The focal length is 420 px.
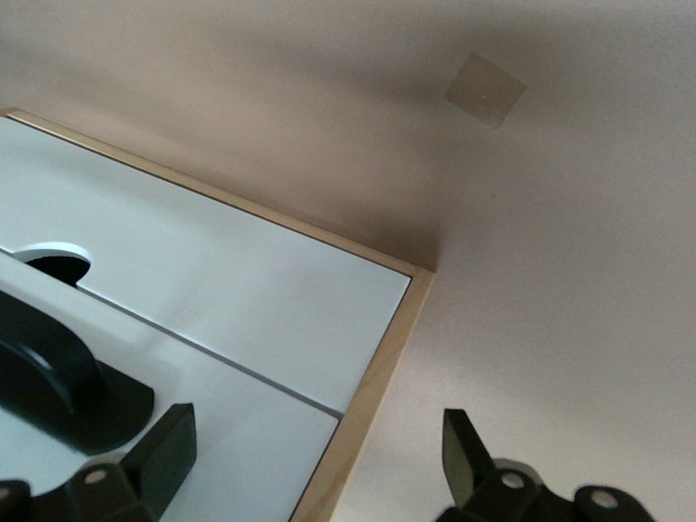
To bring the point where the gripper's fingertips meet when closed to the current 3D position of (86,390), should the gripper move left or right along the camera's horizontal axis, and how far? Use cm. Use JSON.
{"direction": "left", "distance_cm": 7.8}

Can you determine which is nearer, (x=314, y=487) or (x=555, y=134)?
(x=314, y=487)

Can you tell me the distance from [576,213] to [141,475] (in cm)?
20.2

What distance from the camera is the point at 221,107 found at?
24.1 cm

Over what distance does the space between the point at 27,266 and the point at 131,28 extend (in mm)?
144

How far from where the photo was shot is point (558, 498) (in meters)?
0.104

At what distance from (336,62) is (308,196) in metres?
0.078

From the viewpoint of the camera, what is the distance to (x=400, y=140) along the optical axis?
0.697 ft

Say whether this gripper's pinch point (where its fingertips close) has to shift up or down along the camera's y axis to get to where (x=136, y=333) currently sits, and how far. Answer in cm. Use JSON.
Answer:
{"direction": "up", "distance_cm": 3.0}

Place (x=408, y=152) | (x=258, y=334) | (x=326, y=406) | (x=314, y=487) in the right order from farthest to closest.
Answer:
(x=408, y=152), (x=258, y=334), (x=326, y=406), (x=314, y=487)

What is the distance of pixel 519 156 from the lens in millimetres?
195

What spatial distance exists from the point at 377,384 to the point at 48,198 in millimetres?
206

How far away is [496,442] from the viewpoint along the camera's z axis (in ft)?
1.009

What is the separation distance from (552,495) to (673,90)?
0.511ft

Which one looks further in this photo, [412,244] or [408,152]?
[412,244]

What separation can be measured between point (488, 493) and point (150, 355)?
0.134 meters

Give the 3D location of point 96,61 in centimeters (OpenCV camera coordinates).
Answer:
(-15.7, -12.4, 25.7)

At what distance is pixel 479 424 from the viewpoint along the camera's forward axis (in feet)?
1.000

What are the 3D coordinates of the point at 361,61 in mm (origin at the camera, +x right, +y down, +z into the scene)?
(5, -95, 199)

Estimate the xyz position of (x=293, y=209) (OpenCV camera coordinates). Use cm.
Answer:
(-3.6, -3.3, 26.1)

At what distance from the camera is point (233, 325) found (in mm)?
189

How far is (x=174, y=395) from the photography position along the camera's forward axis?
0.158 metres

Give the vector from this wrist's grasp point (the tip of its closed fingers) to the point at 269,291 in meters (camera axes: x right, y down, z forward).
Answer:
(-0.030, -0.045, 0.045)

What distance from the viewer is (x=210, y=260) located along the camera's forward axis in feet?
0.714

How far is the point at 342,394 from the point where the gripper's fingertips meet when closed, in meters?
0.012

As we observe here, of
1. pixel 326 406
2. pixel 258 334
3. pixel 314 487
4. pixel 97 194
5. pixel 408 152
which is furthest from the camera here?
pixel 97 194

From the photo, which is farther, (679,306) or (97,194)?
(97,194)
